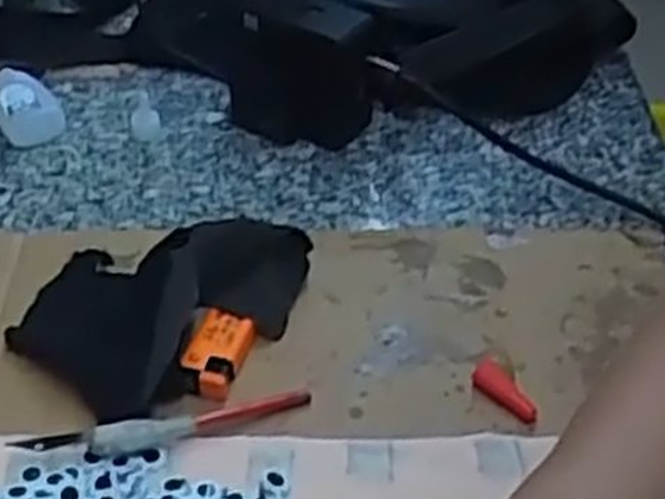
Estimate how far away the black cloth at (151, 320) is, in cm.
48.1
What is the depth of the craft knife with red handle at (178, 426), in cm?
44.1
